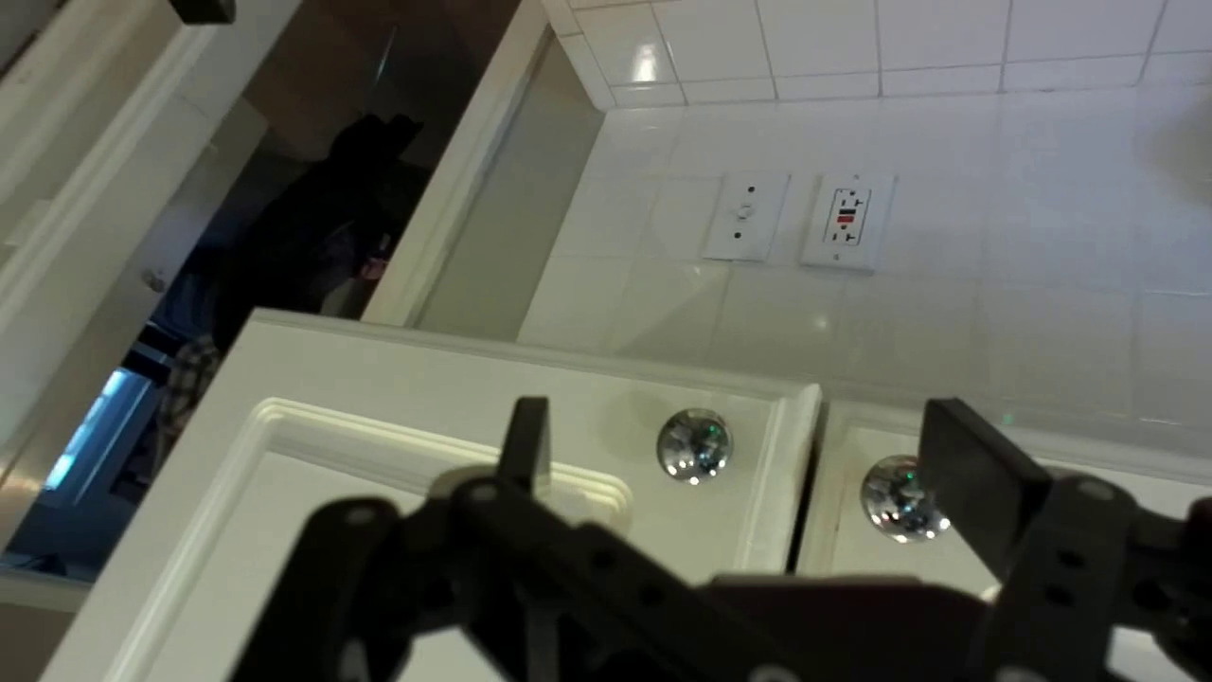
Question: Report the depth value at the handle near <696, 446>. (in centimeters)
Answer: 27.6

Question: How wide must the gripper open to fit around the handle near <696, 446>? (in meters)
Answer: 0.031

